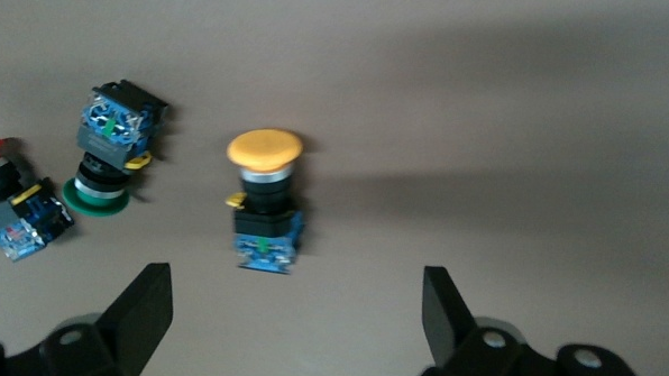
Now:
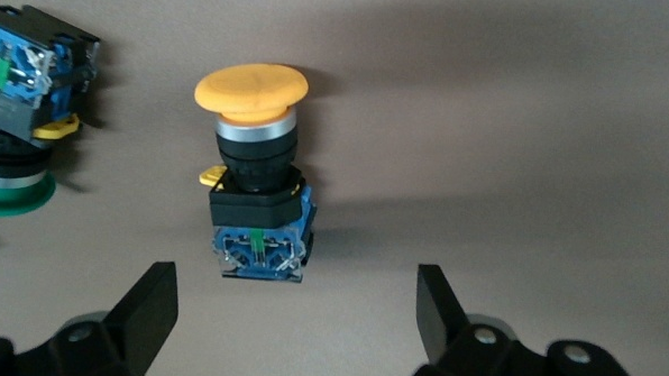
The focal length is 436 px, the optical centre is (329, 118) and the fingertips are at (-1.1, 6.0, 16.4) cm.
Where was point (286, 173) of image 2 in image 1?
[283, 202]
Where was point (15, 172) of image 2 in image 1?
[109, 188]
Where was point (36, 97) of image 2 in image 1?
[129, 144]
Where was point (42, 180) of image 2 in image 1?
[122, 193]
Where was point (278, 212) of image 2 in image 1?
[277, 227]
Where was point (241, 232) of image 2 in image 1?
[252, 238]
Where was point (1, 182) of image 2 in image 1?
[99, 194]
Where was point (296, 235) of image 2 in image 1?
[287, 243]
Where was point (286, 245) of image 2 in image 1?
[281, 249]
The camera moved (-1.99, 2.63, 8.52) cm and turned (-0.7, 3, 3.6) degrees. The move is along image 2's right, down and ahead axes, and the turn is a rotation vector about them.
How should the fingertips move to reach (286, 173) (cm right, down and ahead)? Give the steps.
Same point in image 1: (283, 202)
Lens distortion: small
Without the rotation = (283, 202) rotated by (0.7, -3, -3.6) degrees = (265, 200)
Shift in y = 200 − 173 = 27 px
Pixels from centre = 200 − 118 = 82 px
Depth = (focal length × move down − pixels from centre × move ahead) / shift = (436 × 2.63 − 82 × 8.52) / 27 = (1146.68 − 698.64) / 27 = 448.04 / 27 = 16.6 cm
Right of the camera = (x − centre x) × depth / focal length = (286 − 329) × 16.6 / 436 = -1.6 cm
Down from the camera = (y − centre y) × depth / focal length = (173 − 118) × 16.6 / 436 = 2.1 cm
Offset = (right, down, depth) − fingertips = (-1.6, 2.1, 16.6) − (-1.1, 6.0, 16.4) = (-0.5, -3.9, 0.2) cm
Is that point where the fingertips would close? no
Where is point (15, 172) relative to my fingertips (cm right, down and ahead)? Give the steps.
Same point in image 1: (109, 188)
Lens distortion: small
Without the rotation = (109, 188) rotated by (0.7, -3, -3.6) degrees = (85, 199)
Shift in x = 85 − 15 = 70 px
Pixels from centre = 85 − 329 = -244 px
Depth = (focal length × move right − pixels from centre × move ahead) / shift = (436 × (-1.99) − (-244) × 8.52) / 70 = (-867.64 − (-2078.88)) / 70 = 1211.24 / 70 = 17.3 cm
Right of the camera ≈ -12.6 cm
Down from the camera ≈ 2.2 cm
Offset = (right, down, depth) − fingertips = (-12.6, 2.2, 17.3) − (-1.1, 6.0, 16.4) = (-11.5, -3.8, 0.9) cm
Is that point where the fingertips would close? no
